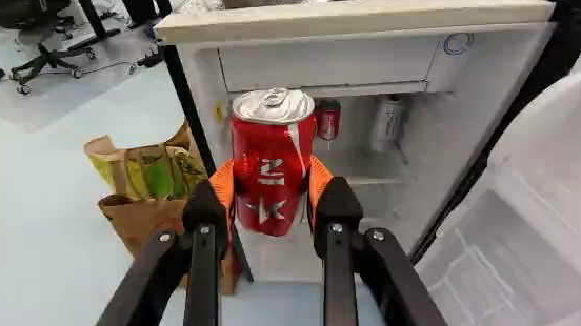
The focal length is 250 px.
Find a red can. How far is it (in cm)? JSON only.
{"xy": [272, 121], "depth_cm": 16.0}
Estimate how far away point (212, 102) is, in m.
0.376
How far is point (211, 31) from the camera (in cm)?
28.4
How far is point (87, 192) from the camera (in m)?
1.142
